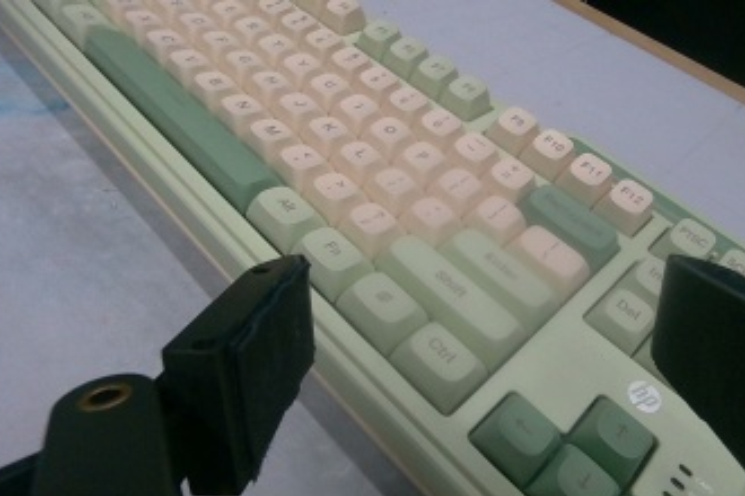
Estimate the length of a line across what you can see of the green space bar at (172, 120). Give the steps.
Actual size ≈ 1.8 cm
Edge pixels: (160, 133), (193, 99)
Size in pixels = √((193 − 160)² + (133 − 99)²) = 47 px
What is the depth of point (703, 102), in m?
0.355
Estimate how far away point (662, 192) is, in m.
0.208
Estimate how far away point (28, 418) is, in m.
0.128
